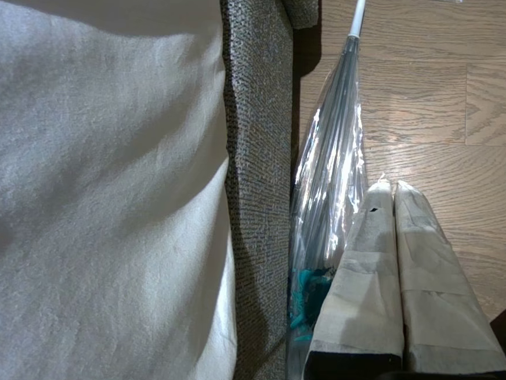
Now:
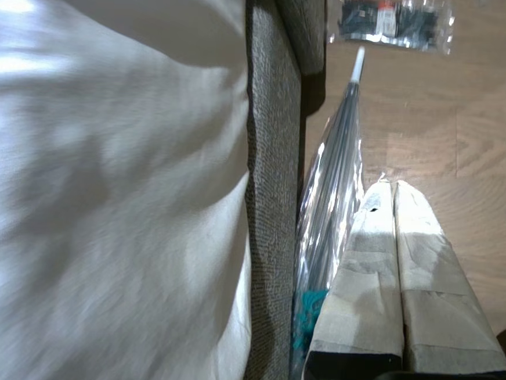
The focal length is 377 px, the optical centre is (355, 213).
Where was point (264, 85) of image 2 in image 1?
[245, 48]
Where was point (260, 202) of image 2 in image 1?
[245, 189]
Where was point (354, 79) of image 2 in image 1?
[354, 33]
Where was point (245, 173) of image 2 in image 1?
[224, 160]
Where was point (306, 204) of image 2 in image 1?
[301, 176]
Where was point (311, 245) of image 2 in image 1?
[308, 221]
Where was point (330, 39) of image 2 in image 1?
out of view
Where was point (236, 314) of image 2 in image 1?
[218, 327]
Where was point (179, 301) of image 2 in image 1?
[136, 343]
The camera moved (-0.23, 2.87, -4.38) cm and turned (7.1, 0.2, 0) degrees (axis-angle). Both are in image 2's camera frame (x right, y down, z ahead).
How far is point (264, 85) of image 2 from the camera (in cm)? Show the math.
Match in image 1: (245, 48)
Lens distortion: small
With the camera's turn undone = (245, 48) rotated by (-7.1, -0.2, 0) degrees = (248, 101)
Parallax in x = 248 - 264 = -16 px
Pixels from centre = 248 - 355 = -107 px
Depth = (focal length * move right - pixels from centre * move ahead) / parallax = (377 * (-0.23) - (-107) * (-4.38)) / (-16) = (-86.71 - 468.66) / (-16) = -555.37 / (-16) = 34.7 cm
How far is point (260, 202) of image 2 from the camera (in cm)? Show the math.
Match in image 1: (245, 189)
Lens distortion: small
With the camera's turn undone = (245, 189) rotated by (-7.1, -0.2, 0) degrees = (244, 236)
Parallax in y = 236 - 202 = 34 px
Pixels from centre = 236 - 213 = 23 px
Depth = (focal length * move down - pixels from centre * move ahead) / parallax = (377 * 2.87 - 23 * (-4.38)) / 34 = (1081.99 - (-100.74)) / 34 = 1182.73 / 34 = 34.8 cm
